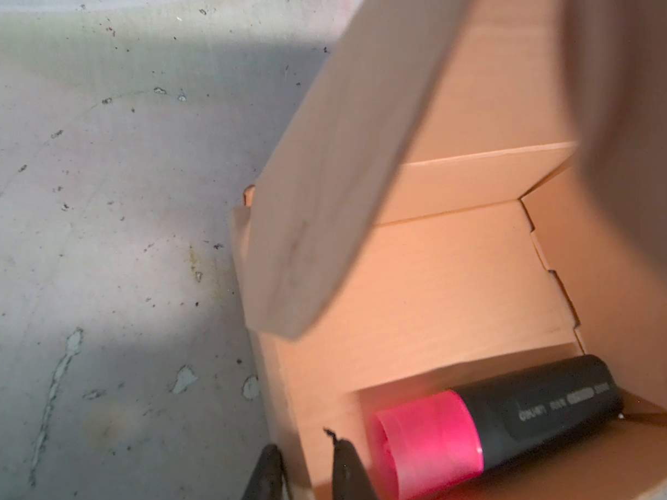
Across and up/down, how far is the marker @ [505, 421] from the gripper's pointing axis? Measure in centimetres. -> It's 6.8 cm to the right and 2.2 cm down in the gripper's frame.
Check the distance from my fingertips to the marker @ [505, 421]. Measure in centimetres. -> I'd put it at 7.6 cm.
